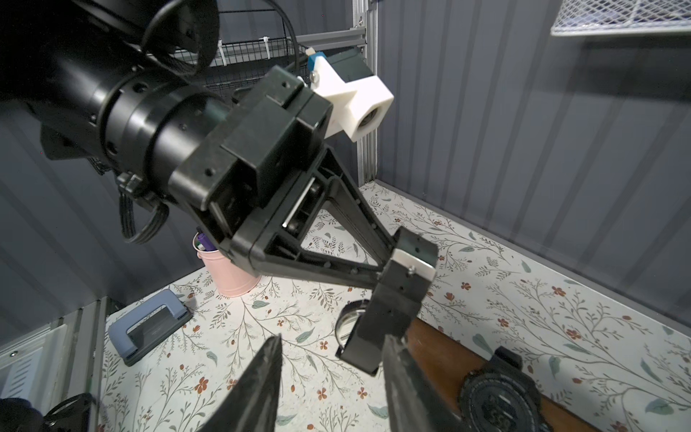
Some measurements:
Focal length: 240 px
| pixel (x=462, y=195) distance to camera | 59.1 cm |
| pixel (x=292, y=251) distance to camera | 11.1 cm |
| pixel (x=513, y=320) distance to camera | 38.8 cm |
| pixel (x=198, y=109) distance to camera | 10.6 cm |
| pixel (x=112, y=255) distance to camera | 48.8 cm |
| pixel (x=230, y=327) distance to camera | 42.1 cm |
